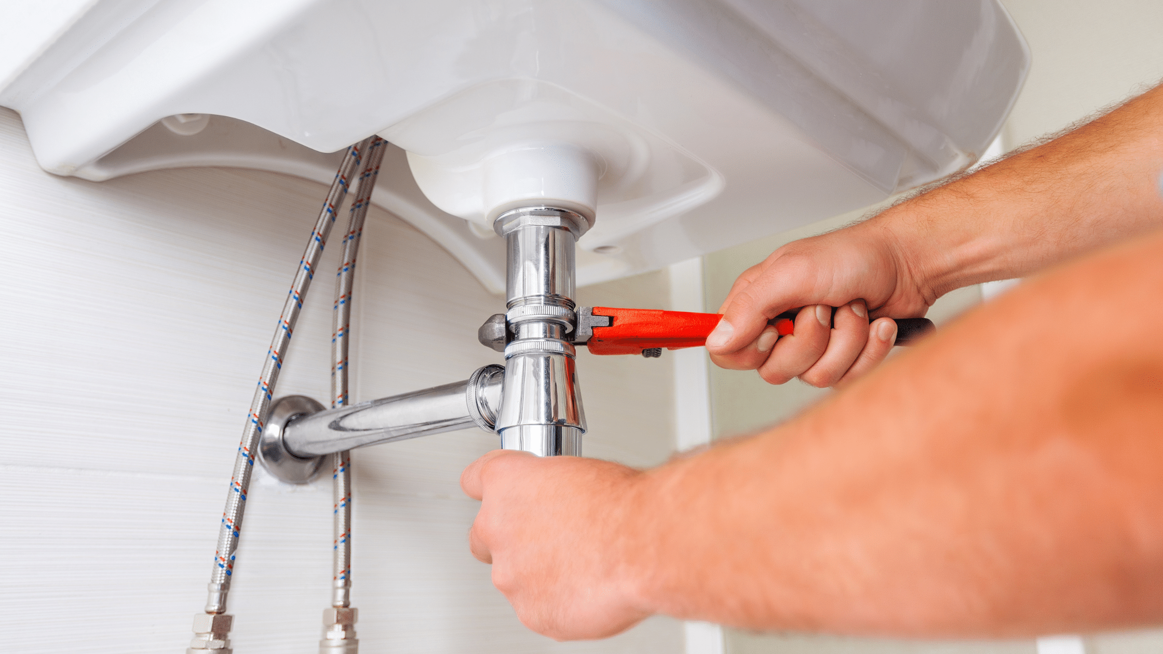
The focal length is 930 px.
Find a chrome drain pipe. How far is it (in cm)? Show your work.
Position in the image: (540, 332)
Edge pixels: (540, 206), (542, 455)
Apparent size = √((542 - 540)² + (455 - 206)²) = 249 px
Physical size ≈ 13.3 cm
Distance from the camera = focal length × physical size / apparent size = 930 × 13.3 / 249 = 49.7 cm
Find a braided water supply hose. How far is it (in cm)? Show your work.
Position in the image: (340, 397)
Edge pixels: (336, 652), (378, 138)
Apparent size = √((378 - 336)² + (652 - 138)²) = 516 px
Physical size ≈ 34.5 cm
Distance from the camera = focal length × physical size / apparent size = 930 × 34.5 / 516 = 62.2 cm
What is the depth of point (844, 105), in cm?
50.4
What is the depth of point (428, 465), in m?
0.72
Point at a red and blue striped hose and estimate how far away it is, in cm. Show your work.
Position in the image: (272, 377)
Edge pixels: (206, 611), (352, 147)
Apparent size = √((352 - 206)² + (611 - 147)²) = 486 px
Physical size ≈ 29.7 cm
Distance from the camera = focal length × physical size / apparent size = 930 × 29.7 / 486 = 56.8 cm
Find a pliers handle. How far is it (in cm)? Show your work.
Position in the image: (681, 327)
Edge pixels: (577, 330), (933, 327)
Apparent size = √((933 - 577)² + (330 - 327)²) = 356 px
Physical size ≈ 19.8 cm
Distance from the camera = focal length × physical size / apparent size = 930 × 19.8 / 356 = 51.7 cm
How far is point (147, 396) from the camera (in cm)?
57.8
